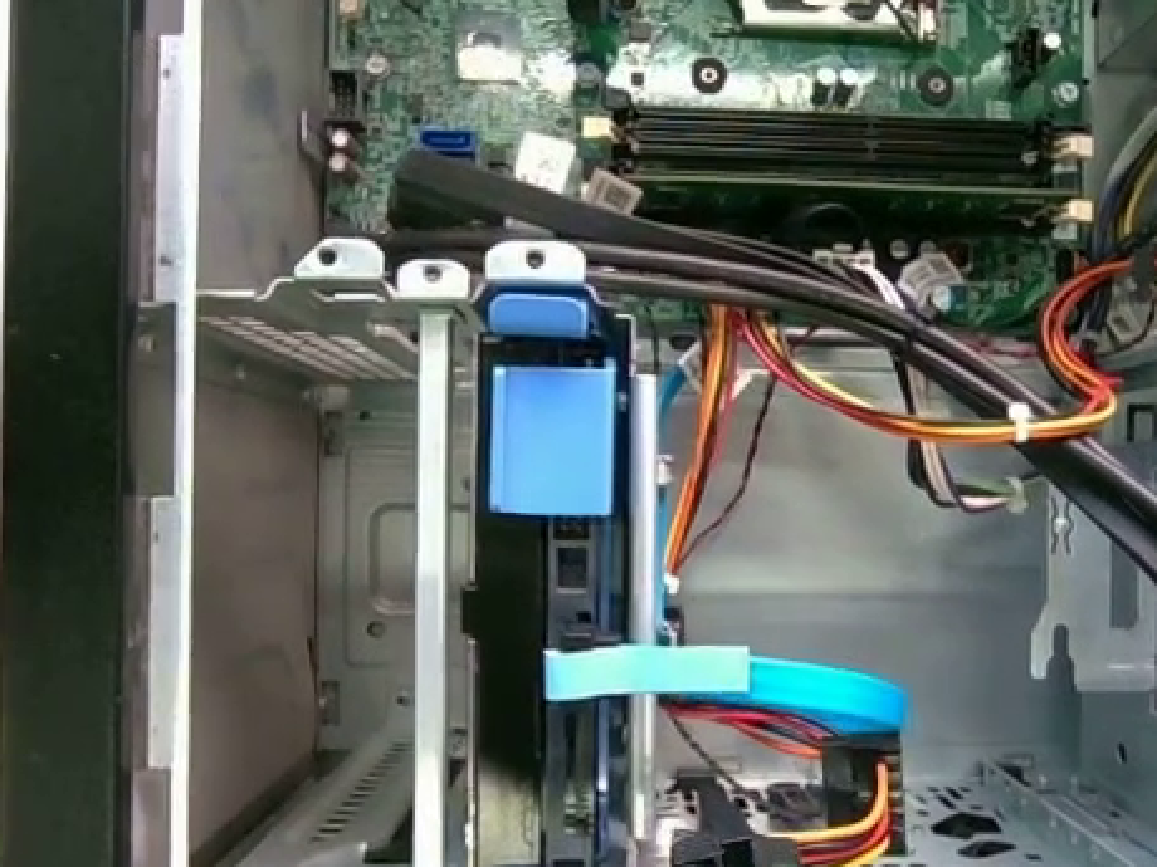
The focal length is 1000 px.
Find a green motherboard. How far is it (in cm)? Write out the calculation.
Location: (456, 33)
Endpoints: (330, 49), (1082, 49)
Size in the image = 1082 − 330 = 752 px
Actual size ≈ 24.5 cm
Depth = focal length × actual size / size in the image = 1000 × 24.5 / 752 = 32.6 cm
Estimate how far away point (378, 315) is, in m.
0.202
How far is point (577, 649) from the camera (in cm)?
18.0
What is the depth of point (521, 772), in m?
0.179
